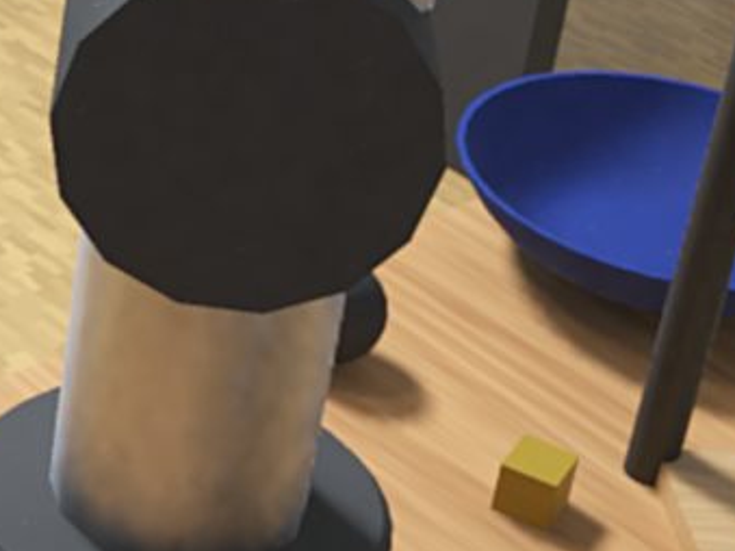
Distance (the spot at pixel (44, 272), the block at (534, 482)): 145.0 cm.
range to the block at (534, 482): 83.6 cm.
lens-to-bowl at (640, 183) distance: 106.4 cm.
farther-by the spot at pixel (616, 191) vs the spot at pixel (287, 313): 36.3 cm.
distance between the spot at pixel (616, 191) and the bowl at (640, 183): 1.3 cm.
